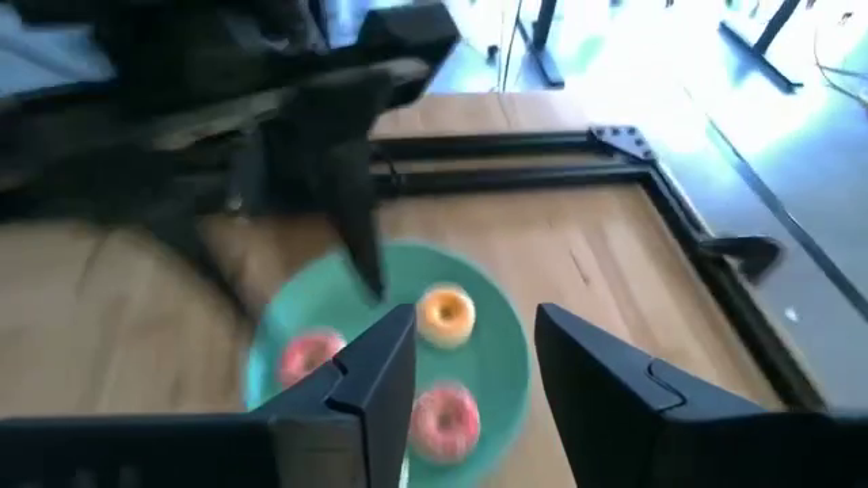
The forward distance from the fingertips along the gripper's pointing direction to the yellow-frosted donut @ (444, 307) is 7 inches.
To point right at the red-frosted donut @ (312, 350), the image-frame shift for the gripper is down.
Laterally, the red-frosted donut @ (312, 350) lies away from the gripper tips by 4 inches left.
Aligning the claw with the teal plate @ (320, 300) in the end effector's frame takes 4 inches left and 4 inches down.
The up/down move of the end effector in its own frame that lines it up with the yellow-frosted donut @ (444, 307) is 4 inches down.
